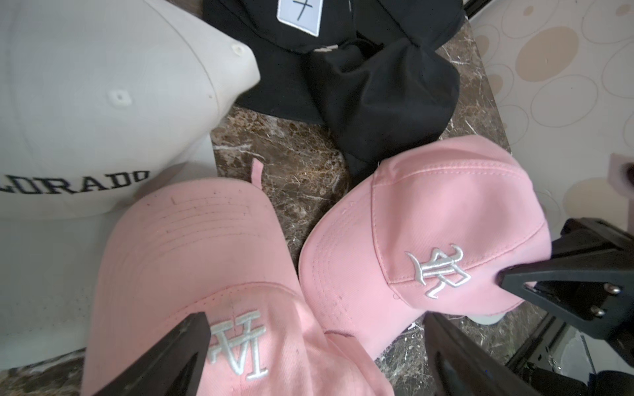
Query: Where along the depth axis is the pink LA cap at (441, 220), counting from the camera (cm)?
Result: Approximately 19.4 cm
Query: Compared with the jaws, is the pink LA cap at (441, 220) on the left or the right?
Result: Right
